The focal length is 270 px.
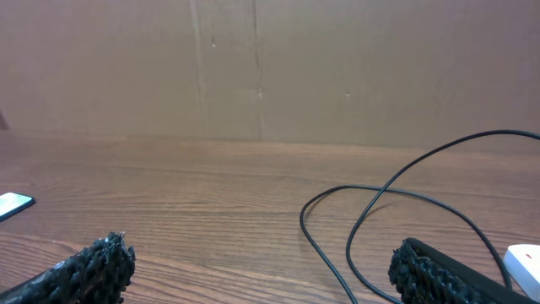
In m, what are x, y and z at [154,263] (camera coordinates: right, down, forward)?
(-0.137, 0.137, 0.330)

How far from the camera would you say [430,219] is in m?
0.376

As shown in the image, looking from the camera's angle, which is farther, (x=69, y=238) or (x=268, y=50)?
(x=268, y=50)

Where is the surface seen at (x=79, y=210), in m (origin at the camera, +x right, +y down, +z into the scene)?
(-0.304, 0.097, 0.439)

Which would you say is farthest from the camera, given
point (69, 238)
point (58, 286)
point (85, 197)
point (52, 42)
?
point (52, 42)

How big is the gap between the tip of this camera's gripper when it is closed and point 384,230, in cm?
31.7

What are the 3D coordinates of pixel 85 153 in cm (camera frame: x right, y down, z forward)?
(-43.6, 0.6, 65.0)

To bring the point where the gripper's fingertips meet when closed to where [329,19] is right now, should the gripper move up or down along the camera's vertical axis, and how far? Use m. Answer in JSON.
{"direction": "up", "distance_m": 0.287}

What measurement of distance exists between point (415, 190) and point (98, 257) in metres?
0.465

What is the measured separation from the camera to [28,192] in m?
0.501

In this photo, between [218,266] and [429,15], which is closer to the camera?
[218,266]

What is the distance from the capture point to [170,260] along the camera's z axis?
33.5cm

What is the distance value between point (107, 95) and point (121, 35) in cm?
16.5

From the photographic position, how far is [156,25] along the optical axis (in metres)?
0.609

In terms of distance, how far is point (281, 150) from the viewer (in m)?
0.605

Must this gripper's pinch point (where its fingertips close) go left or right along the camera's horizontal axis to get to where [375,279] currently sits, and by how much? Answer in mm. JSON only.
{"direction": "right", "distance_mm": 117}

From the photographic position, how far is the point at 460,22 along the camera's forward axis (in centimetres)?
47.9

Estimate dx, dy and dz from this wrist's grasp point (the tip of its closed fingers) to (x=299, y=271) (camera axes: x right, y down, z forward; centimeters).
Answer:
(3.7, 10.2, 21.5)

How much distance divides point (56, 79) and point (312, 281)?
32.52 inches

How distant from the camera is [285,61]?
1.887 ft

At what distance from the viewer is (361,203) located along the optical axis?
0.416 m

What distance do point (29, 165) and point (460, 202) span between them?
84.5cm

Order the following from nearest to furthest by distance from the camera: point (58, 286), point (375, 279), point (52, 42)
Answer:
1. point (58, 286)
2. point (375, 279)
3. point (52, 42)

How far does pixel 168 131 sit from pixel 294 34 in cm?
39.7

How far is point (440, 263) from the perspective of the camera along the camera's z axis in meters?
0.074

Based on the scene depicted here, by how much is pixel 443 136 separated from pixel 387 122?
0.115 m

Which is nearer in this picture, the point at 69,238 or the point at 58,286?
the point at 58,286
